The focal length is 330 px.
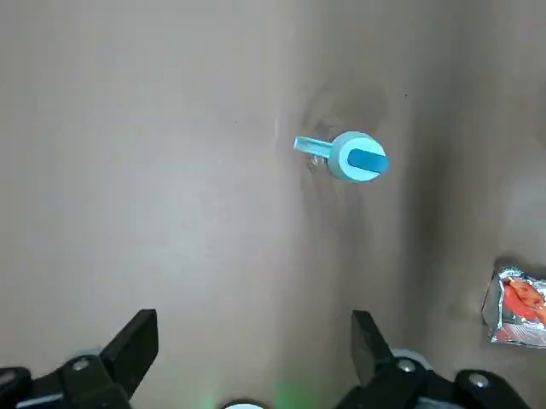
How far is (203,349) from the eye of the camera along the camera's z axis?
26.51 inches

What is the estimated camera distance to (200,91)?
22.15 inches

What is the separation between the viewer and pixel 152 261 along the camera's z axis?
2.054 feet

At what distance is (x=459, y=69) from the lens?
22.53 inches

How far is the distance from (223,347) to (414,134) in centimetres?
55.4

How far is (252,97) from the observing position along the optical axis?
0.568 metres

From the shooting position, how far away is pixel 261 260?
636mm

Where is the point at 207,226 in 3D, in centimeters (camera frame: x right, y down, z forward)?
(-12.4, 3.2, 61.6)

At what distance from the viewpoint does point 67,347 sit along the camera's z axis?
2.157 ft

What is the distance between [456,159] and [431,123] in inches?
3.34

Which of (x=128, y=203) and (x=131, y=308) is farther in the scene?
(x=131, y=308)

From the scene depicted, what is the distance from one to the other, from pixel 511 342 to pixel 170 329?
0.700 metres

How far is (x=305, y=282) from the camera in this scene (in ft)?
2.134

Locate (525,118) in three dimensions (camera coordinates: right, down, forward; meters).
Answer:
(0.458, -0.165, 0.597)

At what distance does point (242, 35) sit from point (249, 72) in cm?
6.0

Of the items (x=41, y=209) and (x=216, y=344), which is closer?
(x=41, y=209)

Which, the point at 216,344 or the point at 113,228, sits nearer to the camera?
the point at 113,228
